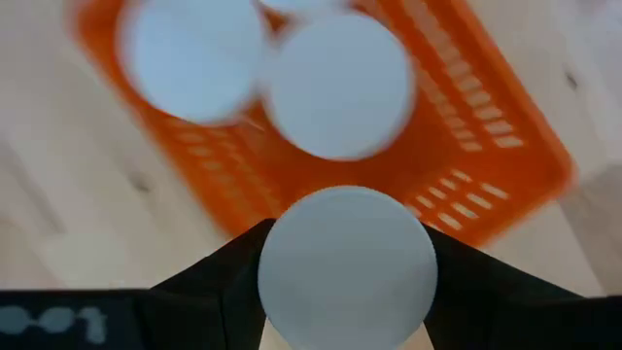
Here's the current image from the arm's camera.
From the gripper's fingertips, is the white cap at 348,271 farther than 3 inches away in a straight line? True or false? false
is the robot's gripper to the right of the orange basket at 473,165? True or false? false
If the white cap at 348,271 were pushed to the orange basket at 473,165, would it move closer to the viewer or farther from the viewer? farther
Moving the white cap at 348,271 toward the orange basket at 473,165: up or down, as seen in the picture? up
